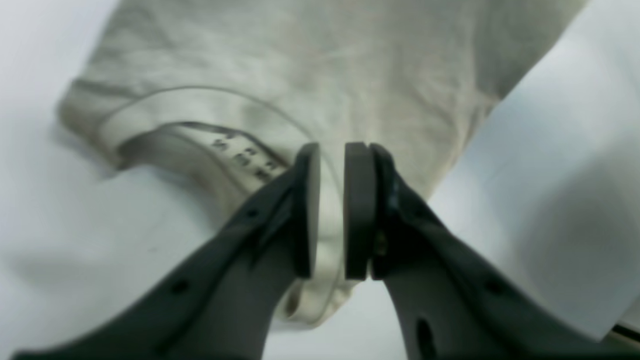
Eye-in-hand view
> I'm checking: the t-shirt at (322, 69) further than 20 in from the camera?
Nope
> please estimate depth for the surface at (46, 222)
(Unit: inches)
7.9 in
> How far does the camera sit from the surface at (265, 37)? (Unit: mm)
208 mm
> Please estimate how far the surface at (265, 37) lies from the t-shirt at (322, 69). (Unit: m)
0.043 m
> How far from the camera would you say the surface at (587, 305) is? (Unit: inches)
7.7 in
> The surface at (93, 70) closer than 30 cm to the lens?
Yep
